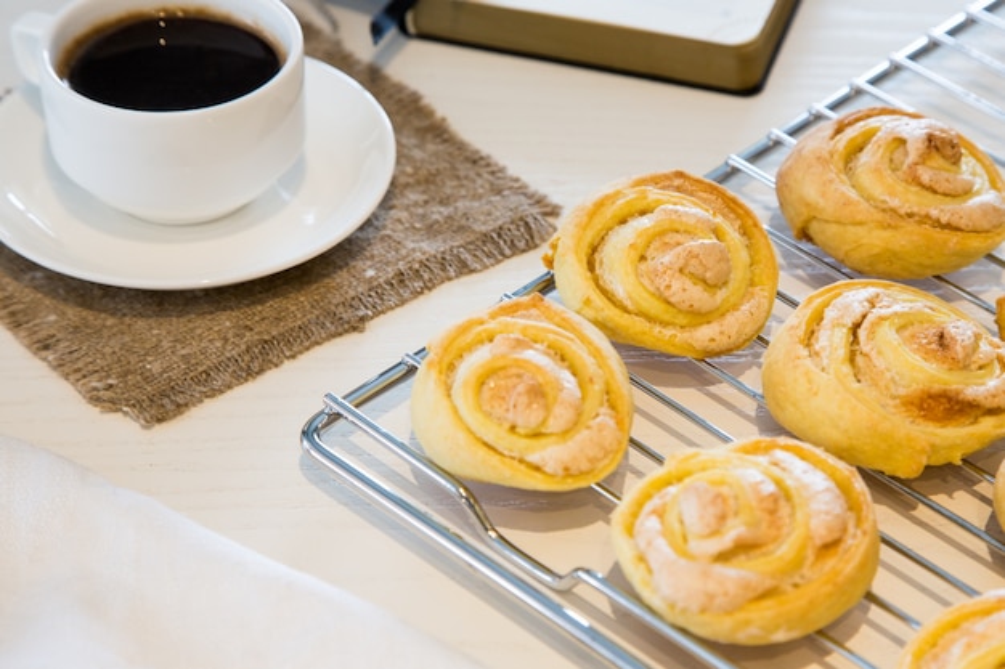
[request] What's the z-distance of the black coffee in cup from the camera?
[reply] 67.4 centimetres
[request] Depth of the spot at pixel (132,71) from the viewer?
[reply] 66.7 centimetres
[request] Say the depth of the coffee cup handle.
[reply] 67.5 centimetres
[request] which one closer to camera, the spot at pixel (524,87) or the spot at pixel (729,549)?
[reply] the spot at pixel (729,549)
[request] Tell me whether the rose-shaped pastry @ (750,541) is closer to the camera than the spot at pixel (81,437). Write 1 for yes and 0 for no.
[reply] 1
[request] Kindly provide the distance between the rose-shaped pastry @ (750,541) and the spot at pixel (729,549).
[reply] 0.6 centimetres
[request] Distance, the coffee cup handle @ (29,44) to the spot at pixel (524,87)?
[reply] 20.1 centimetres
